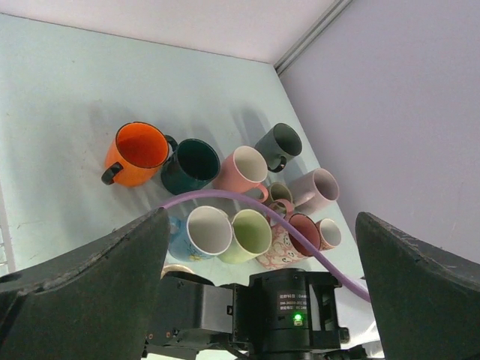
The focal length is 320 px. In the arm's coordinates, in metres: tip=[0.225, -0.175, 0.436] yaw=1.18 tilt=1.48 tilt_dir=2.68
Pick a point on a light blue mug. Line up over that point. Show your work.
Light blue mug: at (200, 232)
Where the gripper would land: (78, 332)
Offset right in the image: about 0.142 m
Offset up in the image: about 0.168 m
Image right, in the arm's axes = (cos(yaw), sin(yaw)) = (cos(1.18), sin(1.18)) = (0.381, 0.925)
Image up, in the arm's axes = (-sin(yaw), cos(yaw)) = (-0.925, 0.381)
Move = offset right * image right + offset up * image up = 0.142 * (0.381, 0.925) + 0.168 * (-0.925, 0.381) = (-0.101, 0.195) m
New position = tip + move = (0.225, -0.175) + (-0.101, 0.195) = (0.124, 0.020) m
Length of the move = sqrt((-0.101)^2 + 0.195^2) = 0.220 m
Lined up before moving (within 0.02 m)? 0.220 >= 0.02, so no
